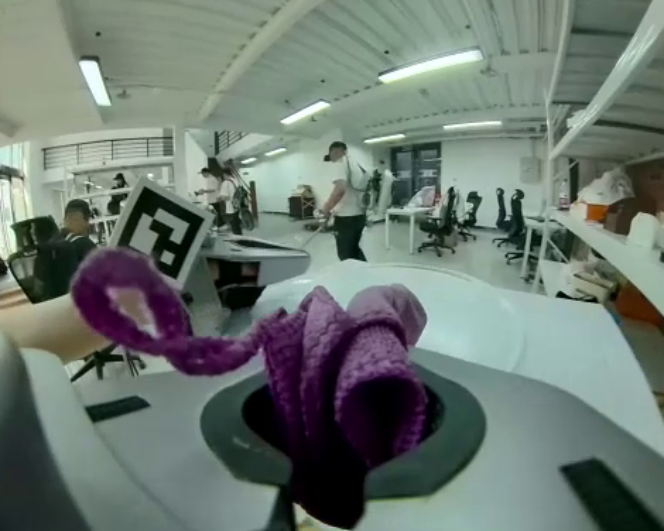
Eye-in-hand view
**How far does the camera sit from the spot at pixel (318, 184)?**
Around 206.6 in

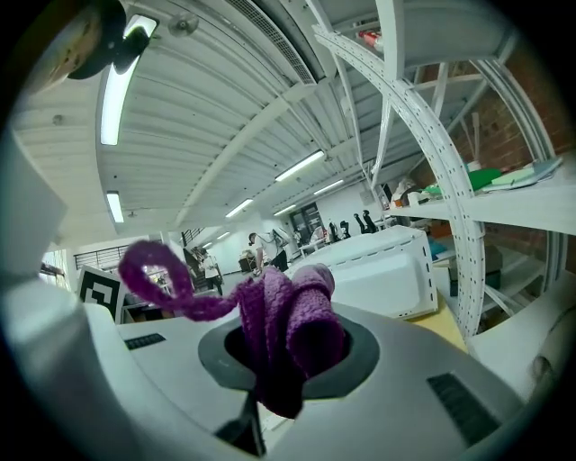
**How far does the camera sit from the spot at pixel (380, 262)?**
Around 11.8 in

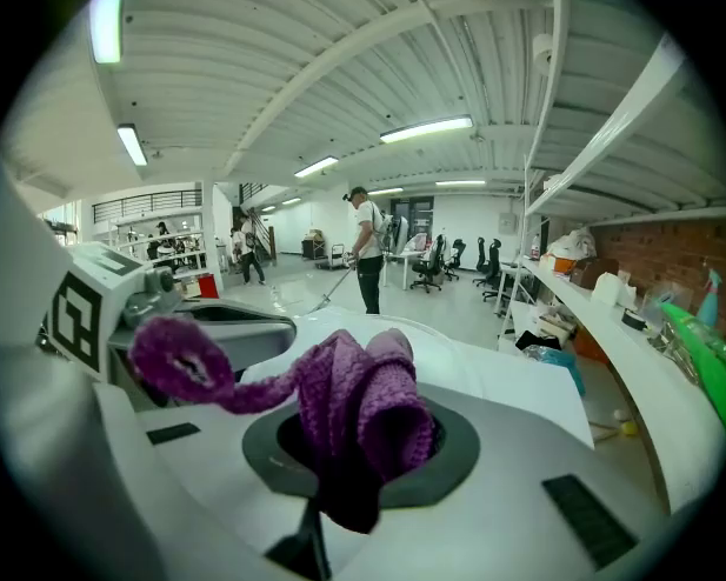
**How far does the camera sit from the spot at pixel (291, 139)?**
Around 93.5 in

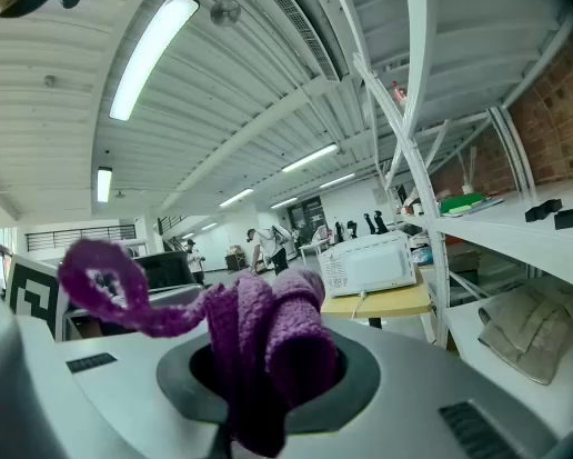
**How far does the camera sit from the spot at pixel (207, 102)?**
Around 63.6 in

